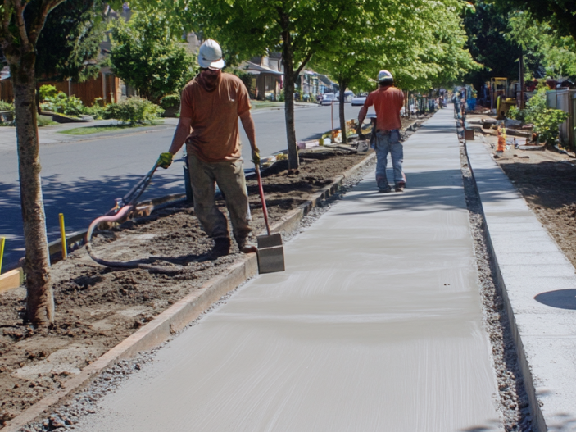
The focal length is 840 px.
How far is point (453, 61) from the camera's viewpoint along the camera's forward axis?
1416 inches

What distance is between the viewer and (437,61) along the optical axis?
31875 mm

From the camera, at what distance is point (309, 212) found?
1175 cm

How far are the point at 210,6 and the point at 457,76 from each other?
4631 centimetres

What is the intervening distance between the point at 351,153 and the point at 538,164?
5.47m

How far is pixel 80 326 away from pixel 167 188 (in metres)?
9.15

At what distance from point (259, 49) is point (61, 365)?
35.0 ft

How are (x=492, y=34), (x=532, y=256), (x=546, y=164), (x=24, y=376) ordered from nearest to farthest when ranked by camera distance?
(x=24, y=376) → (x=532, y=256) → (x=546, y=164) → (x=492, y=34)

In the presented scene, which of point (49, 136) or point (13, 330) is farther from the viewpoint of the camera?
point (49, 136)

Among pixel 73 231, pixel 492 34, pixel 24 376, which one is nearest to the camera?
pixel 24 376

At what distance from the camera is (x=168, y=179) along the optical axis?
16.4m

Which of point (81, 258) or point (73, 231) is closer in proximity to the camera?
point (81, 258)

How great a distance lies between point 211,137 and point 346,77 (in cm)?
1658

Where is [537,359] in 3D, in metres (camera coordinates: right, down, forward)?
(1.36, 0.79, 4.48)

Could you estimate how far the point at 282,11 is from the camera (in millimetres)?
13887

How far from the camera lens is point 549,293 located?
5.94m

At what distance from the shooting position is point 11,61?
5786 millimetres

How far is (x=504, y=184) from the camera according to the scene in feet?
44.4

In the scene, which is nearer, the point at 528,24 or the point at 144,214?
the point at 144,214

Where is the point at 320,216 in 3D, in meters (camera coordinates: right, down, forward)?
(0.45, 0.01, 11.28)

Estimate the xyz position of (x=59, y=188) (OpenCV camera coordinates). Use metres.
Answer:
(-3.80, -0.47, 14.48)

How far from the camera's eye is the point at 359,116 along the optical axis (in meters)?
14.1

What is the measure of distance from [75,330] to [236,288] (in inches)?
70.1
